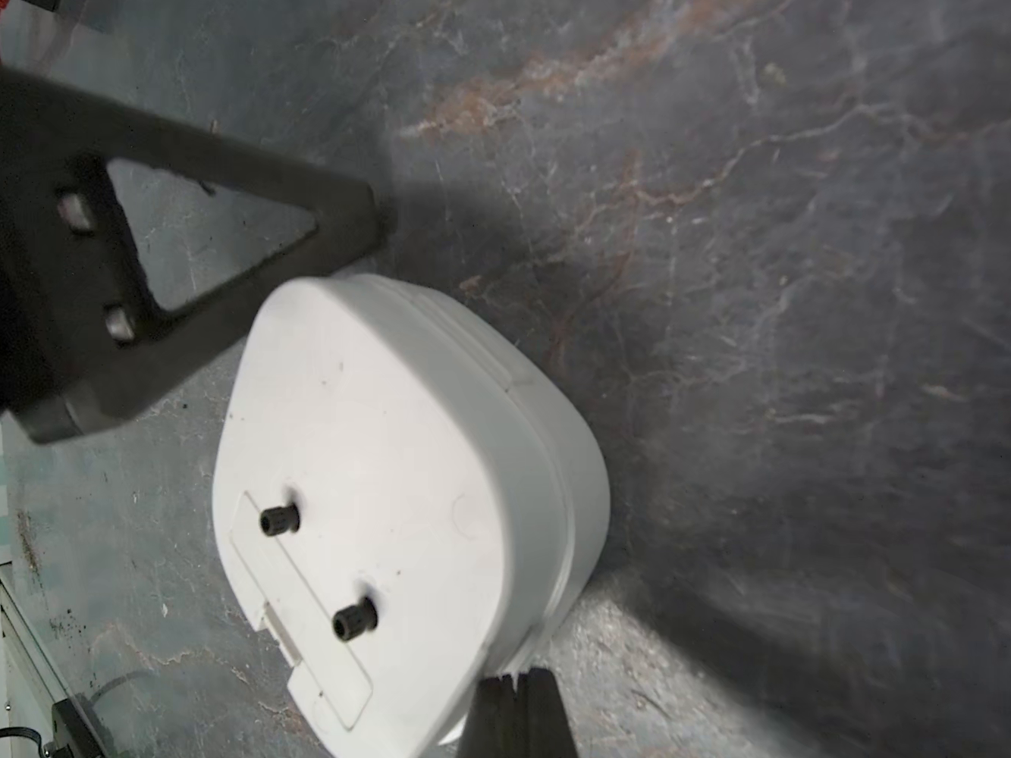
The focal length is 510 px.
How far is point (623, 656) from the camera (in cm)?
11.5
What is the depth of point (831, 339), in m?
0.087
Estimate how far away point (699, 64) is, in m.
0.095
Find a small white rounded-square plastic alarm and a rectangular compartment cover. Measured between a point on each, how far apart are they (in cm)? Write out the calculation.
Small white rounded-square plastic alarm: at (397, 506), depth: about 8.6 cm
Rectangular compartment cover: at (310, 615), depth: about 10.5 cm
Offset in the image plane: about 3.2 cm
Depth offset = 10.5 - 8.6 = 1.9 cm
Total distance = sqrt(offset in the image plane^2 + depth offset^2) = sqrt(3.2^2 + 1.9^2) = 3.7 cm
